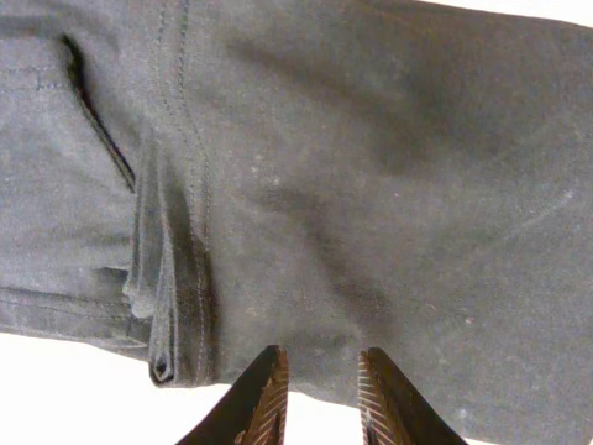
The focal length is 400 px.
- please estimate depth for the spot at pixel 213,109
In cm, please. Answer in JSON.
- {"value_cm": 14.2}
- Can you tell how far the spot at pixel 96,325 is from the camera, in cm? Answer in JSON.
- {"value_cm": 19.4}
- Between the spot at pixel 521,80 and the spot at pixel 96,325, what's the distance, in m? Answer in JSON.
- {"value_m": 0.207}
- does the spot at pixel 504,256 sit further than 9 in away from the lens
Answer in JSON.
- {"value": false}
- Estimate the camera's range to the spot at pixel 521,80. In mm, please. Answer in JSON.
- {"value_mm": 134}
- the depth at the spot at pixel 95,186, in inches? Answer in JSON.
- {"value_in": 6.6}
